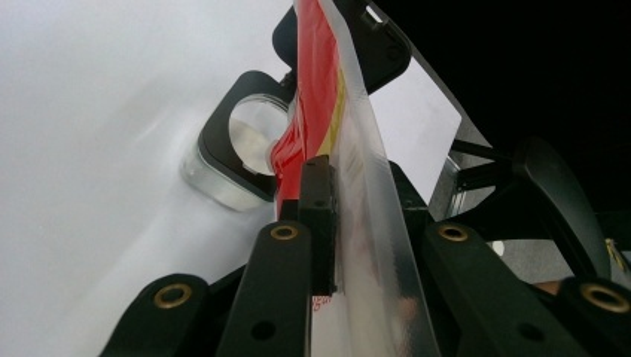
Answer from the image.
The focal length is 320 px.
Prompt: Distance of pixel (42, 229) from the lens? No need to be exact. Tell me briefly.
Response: From where the picture was taken, pixel (42, 229) is about 21 centimetres away.

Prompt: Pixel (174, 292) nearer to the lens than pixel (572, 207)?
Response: yes

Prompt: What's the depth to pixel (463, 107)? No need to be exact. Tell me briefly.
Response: From the lens, pixel (463, 107) is about 144 centimetres away.

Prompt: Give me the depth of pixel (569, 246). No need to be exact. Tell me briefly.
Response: Pixel (569, 246) lies at roughly 42 centimetres from the camera.

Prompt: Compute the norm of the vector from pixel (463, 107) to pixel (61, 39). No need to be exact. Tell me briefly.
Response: Pixel (61, 39) lies at a distance from pixel (463, 107) of about 149 centimetres.

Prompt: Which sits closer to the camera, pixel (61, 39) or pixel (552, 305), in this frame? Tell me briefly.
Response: For pixel (61, 39) versus pixel (552, 305), closer to the camera is pixel (552, 305).

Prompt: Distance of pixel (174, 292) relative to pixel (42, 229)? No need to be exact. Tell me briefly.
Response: The direct distance between pixel (42, 229) and pixel (174, 292) works out to 21 centimetres.

